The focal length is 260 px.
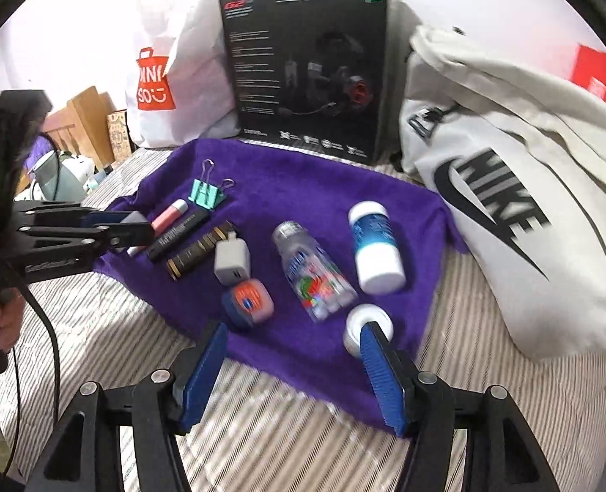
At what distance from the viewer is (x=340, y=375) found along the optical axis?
16.8cm

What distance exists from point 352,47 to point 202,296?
0.29 m

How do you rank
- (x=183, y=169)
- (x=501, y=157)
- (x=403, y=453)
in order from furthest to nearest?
(x=183, y=169)
(x=501, y=157)
(x=403, y=453)

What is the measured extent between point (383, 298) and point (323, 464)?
138mm

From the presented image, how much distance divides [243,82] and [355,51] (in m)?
0.16

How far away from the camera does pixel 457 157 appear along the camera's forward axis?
0.643ft

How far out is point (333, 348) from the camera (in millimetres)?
182

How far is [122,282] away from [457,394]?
293 mm

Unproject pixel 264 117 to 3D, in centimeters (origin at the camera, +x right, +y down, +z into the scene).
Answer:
(-5.4, -18.5, 33.9)

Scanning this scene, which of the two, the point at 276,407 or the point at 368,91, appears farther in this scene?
the point at 368,91

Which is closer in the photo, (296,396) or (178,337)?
(296,396)

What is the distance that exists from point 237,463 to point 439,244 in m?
0.23

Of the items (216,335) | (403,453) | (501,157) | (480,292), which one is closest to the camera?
(216,335)

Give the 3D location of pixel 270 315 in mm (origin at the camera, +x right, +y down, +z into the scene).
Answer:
(-25, 55, 199)

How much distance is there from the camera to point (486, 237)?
181 millimetres

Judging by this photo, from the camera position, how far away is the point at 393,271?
181 millimetres

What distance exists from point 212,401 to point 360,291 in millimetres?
148

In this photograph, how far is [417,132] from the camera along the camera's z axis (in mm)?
238

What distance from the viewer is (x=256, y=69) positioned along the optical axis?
0.28 meters

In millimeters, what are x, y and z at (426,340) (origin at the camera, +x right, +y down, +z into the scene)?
(101, 75, 184)

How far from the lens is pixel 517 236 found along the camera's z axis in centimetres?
14.9

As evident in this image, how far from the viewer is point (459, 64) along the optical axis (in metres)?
0.15

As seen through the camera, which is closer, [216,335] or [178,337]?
[216,335]
